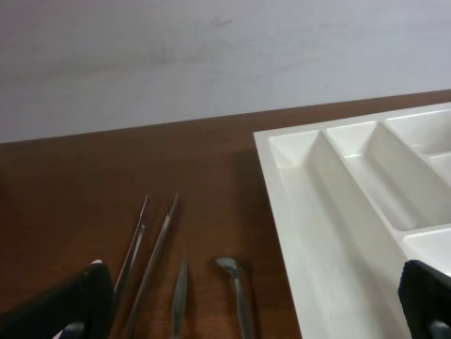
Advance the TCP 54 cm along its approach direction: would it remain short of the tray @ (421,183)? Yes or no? no
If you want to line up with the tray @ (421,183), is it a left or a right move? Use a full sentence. In the photo, the tray @ (421,183) is found to the right of the gripper.
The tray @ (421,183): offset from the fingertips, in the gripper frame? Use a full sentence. Measured from the fingertips in gripper coordinates, the tray @ (421,183) lies 18.0 cm right, 8.8 cm down and 22.4 cm forward.
